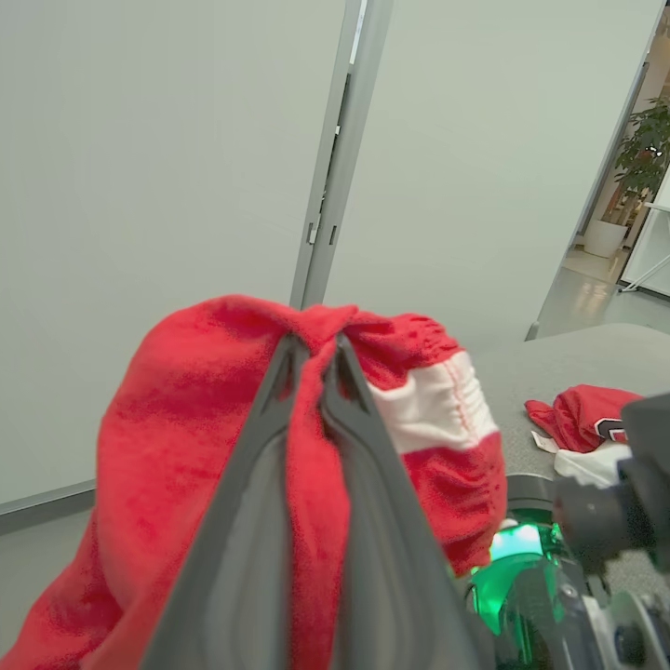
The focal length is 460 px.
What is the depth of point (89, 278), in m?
0.577
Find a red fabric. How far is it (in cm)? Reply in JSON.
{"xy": [582, 417], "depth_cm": 49.4}
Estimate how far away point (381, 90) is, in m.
0.739
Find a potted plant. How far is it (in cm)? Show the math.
Location: (649, 145)
Opposite edges: (605, 256), (666, 98)
Span in the image = sqrt((666 - 605)**2 + (256 - 98)**2) = 169 px
Actual span ~ 150.2 cm
Depth = focal length * actual span / span in the image = 460 * 150.2 / 169 = 408.8 cm
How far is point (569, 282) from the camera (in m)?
3.910
